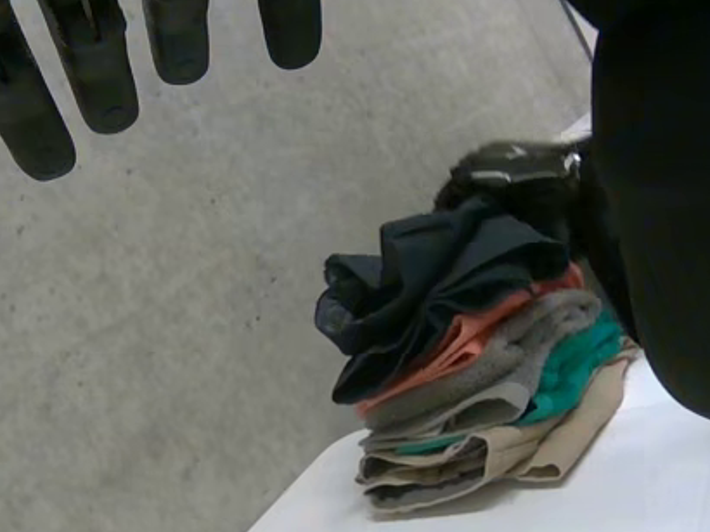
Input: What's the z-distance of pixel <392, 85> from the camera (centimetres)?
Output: 144.6 centimetres
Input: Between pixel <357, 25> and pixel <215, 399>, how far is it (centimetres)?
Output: 88.8 centimetres
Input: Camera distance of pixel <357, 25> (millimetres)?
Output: 1423 millimetres
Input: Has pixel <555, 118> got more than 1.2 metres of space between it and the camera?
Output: yes
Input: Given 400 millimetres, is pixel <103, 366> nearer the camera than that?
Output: no
